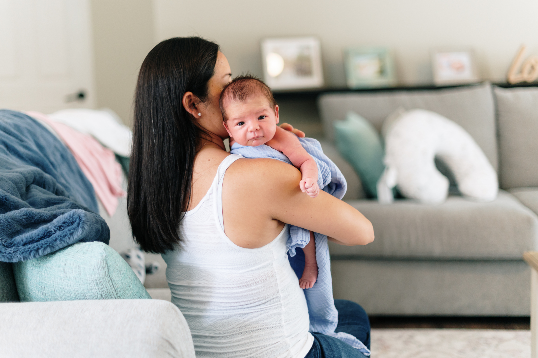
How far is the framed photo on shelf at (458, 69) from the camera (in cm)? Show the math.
Edges: (432, 68), (476, 68)
True span ≈ 30.8 cm
Span in the image = 476 − 432 = 44 px
Focal length ≈ 410 px
Distance = focal length × true span / span in the image = 410 × 30.8 / 44 = 287.0 cm
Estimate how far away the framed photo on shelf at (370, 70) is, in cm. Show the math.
Edges: (344, 66), (394, 66)
True span ≈ 35.7 cm
Span in the image = 394 − 344 = 50 px
Distance = focal length × true span / span in the image = 410 × 35.7 / 50 = 292.7 cm
